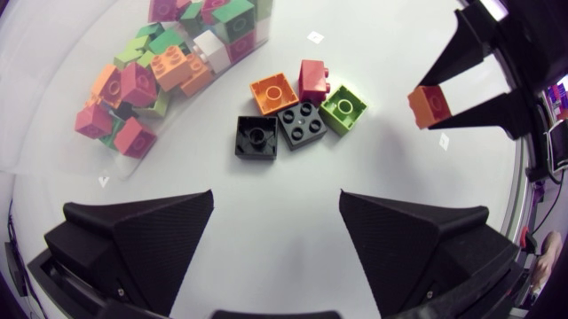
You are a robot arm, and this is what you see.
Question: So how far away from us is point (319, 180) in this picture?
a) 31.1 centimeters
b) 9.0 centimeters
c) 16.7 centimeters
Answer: c

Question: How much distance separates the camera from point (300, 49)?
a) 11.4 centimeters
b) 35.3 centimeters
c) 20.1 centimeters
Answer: c

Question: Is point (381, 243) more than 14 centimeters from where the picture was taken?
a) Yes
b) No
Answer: b

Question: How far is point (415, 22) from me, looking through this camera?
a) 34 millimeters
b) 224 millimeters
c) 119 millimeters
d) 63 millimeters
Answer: b

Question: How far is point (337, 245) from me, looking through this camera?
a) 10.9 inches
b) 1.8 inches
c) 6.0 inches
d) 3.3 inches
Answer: c

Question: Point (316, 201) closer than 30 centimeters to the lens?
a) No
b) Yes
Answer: b

